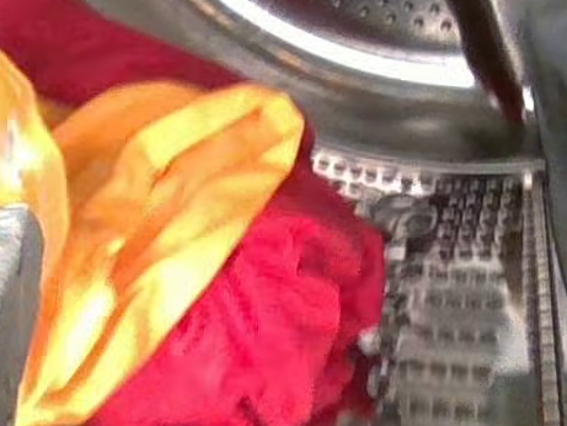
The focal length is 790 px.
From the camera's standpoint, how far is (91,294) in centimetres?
23.8

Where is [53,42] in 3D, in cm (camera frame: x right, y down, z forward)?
(-10.7, -7.9, 36.6)

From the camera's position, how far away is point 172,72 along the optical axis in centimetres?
35.7

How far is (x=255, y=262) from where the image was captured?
0.956 feet

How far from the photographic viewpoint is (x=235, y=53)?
1.749ft

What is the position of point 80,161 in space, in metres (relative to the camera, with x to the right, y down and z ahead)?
(-0.076, -0.019, 0.292)

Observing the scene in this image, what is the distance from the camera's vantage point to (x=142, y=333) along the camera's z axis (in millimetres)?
259

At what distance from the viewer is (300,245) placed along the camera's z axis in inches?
11.95

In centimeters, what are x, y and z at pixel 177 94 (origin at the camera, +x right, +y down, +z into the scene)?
(-4.2, -4.6, 31.0)

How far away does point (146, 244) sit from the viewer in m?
0.271

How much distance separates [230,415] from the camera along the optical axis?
0.308 metres

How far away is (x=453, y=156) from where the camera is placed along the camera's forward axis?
1.672 ft

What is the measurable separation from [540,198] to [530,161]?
0.044m
